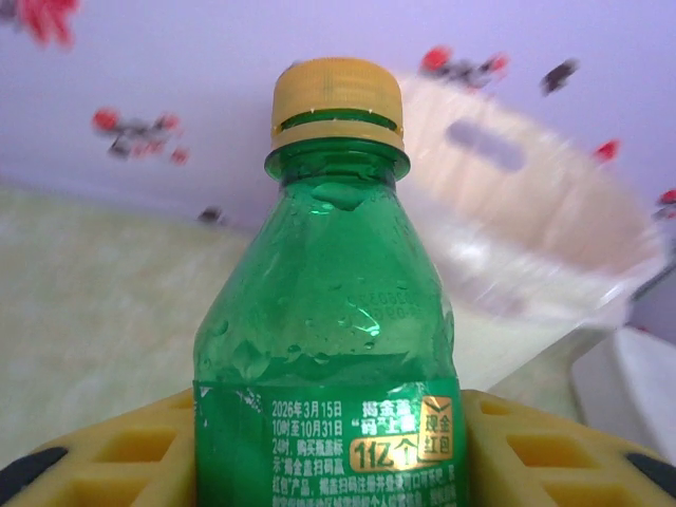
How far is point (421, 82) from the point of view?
40.1 cm

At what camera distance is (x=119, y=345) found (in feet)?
1.378

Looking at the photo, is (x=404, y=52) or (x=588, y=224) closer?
(x=588, y=224)

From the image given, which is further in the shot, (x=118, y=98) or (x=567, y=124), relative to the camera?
(x=567, y=124)

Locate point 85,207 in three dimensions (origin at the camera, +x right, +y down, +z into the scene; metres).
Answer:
(-0.326, -0.059, 0.530)

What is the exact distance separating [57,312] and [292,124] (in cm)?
44.6

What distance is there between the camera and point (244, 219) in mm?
623

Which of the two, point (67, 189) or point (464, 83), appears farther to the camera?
point (67, 189)

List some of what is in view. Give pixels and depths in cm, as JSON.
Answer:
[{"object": "cream bin", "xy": [528, 211], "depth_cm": 43.5}]

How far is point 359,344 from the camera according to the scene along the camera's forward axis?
6.0 cm

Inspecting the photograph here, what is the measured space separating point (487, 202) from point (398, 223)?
1.385ft

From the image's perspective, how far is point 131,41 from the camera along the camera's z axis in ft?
1.469

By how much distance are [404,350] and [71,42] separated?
541 millimetres

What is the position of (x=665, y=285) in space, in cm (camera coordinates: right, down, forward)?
(60.8, 6.0, 76.1)

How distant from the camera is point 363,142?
0.082 metres

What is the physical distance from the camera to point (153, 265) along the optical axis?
1.654 feet

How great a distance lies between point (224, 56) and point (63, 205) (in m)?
0.278

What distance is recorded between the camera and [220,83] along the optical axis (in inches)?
19.20
